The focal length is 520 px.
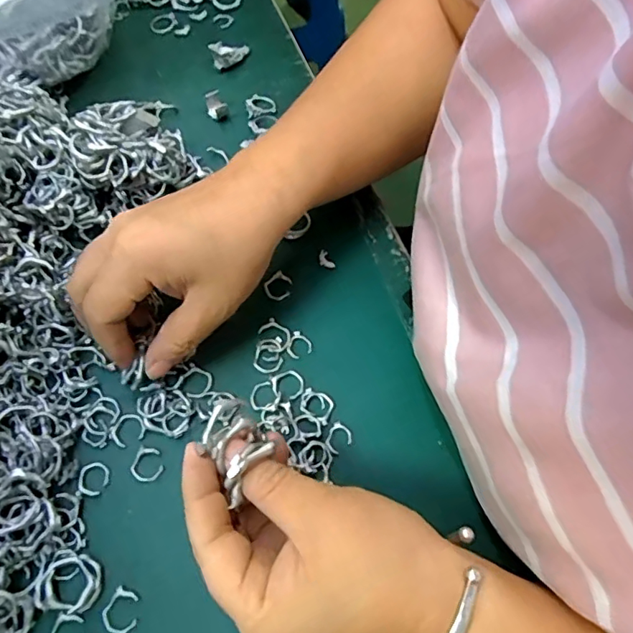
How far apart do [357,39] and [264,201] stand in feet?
0.419

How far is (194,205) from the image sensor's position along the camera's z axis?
0.253 meters

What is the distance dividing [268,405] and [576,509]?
0.164 metres

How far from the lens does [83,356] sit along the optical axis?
307 mm

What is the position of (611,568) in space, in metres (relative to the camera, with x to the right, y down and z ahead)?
(0.097, 0.083, 0.172)

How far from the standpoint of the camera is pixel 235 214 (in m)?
0.253

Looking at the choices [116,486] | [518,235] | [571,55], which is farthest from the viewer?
[116,486]

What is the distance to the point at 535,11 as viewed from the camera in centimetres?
18.7

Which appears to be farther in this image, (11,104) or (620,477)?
(11,104)

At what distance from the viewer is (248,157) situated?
0.277 meters

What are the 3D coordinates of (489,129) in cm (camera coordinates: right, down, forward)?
(7.5, -8.1, 22.7)

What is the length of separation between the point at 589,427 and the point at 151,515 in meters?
0.213

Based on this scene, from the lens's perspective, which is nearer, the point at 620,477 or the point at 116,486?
the point at 620,477

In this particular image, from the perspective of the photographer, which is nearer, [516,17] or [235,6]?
[516,17]

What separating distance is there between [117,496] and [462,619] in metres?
0.181

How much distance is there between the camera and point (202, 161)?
37.1 cm

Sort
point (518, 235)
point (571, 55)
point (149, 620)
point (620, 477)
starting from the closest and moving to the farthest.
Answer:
point (620, 477) → point (571, 55) → point (518, 235) → point (149, 620)

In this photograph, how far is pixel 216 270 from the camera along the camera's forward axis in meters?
0.252

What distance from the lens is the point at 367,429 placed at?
28.9 cm

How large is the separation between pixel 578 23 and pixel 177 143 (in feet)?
0.869

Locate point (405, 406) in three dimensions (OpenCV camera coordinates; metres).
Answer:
(0.050, 0.051, 0.294)

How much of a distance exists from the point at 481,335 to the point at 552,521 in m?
0.084

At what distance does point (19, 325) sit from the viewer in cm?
30.1
